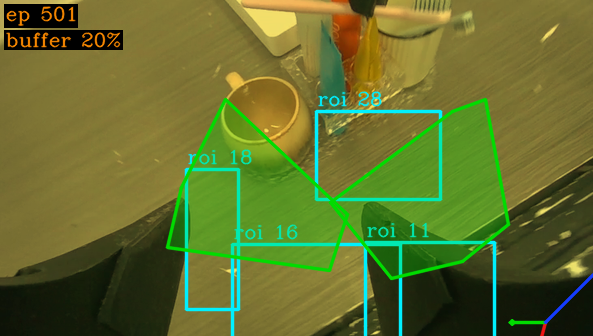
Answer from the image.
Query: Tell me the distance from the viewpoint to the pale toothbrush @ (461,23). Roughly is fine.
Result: Roughly 305 millimeters.
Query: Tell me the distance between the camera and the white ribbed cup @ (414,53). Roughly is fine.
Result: Roughly 390 millimeters.
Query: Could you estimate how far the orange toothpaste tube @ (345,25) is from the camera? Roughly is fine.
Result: Roughly 360 millimeters.
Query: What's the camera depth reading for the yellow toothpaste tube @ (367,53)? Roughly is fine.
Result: Roughly 342 millimeters.
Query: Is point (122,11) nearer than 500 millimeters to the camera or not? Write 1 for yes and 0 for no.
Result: 0
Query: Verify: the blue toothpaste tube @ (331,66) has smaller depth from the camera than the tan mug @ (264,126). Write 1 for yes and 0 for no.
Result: 1
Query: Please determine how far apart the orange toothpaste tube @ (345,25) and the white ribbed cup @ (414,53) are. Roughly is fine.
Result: Roughly 88 millimeters.
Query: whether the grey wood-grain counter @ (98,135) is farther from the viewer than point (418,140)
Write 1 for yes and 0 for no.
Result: 1
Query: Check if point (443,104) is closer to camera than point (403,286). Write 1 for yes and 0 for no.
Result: 0
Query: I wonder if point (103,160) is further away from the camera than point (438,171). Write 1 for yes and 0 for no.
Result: 1
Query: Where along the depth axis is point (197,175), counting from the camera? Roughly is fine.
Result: Roughly 451 millimeters.
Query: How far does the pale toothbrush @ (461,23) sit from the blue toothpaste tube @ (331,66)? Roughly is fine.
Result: Roughly 115 millimeters.
